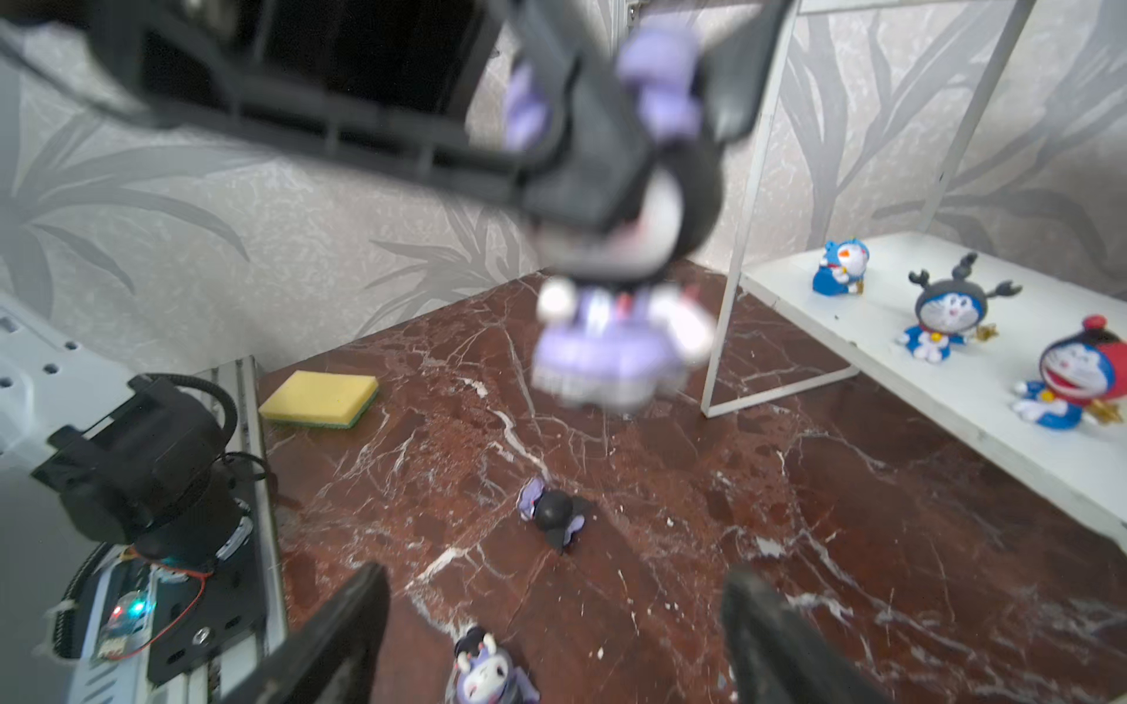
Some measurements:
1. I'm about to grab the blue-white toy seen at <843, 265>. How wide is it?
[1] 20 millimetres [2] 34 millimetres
2
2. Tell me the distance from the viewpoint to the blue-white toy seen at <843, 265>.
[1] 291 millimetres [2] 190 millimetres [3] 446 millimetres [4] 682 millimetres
1
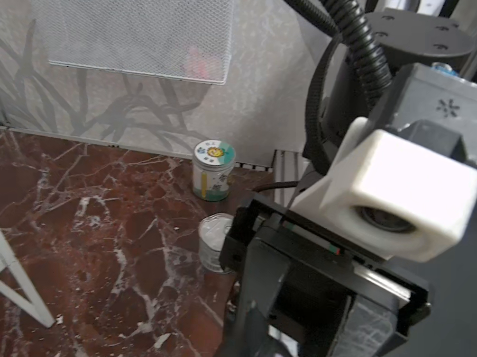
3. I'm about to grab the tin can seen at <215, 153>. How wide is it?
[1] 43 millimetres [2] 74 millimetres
2
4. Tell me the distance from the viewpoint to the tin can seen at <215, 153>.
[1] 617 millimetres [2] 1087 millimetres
1
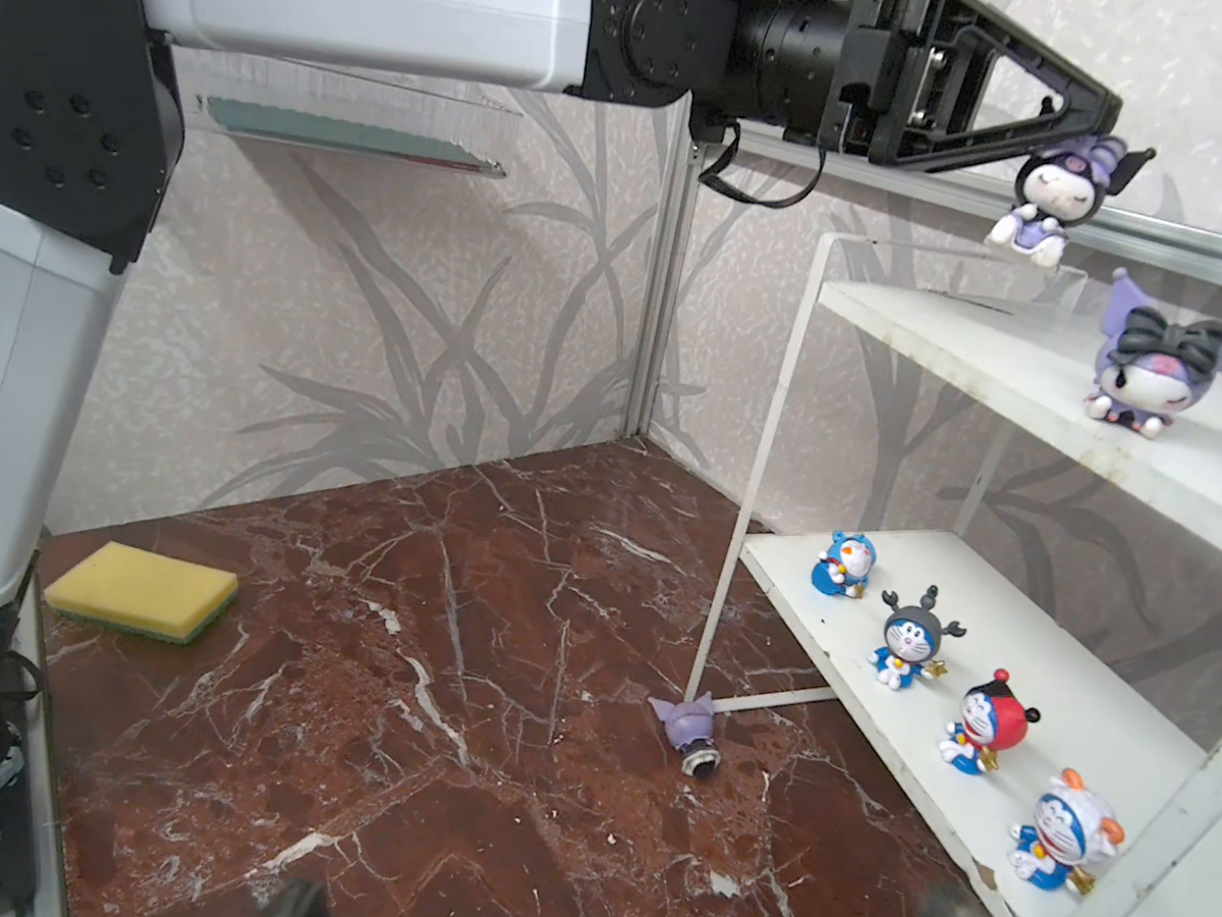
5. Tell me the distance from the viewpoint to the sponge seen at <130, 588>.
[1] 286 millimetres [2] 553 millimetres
2
